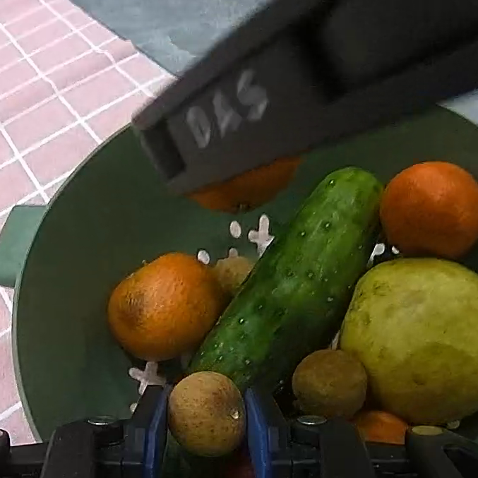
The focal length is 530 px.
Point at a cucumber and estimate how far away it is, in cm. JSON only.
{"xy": [286, 313], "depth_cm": 18.5}
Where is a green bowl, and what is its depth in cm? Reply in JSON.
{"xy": [113, 214], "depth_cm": 20.3}
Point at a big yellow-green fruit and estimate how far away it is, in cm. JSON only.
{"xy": [427, 326], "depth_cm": 16.7}
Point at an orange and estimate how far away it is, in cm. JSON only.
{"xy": [431, 208], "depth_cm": 18.5}
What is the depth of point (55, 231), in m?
0.18
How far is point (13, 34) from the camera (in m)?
0.41
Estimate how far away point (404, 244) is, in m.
0.20
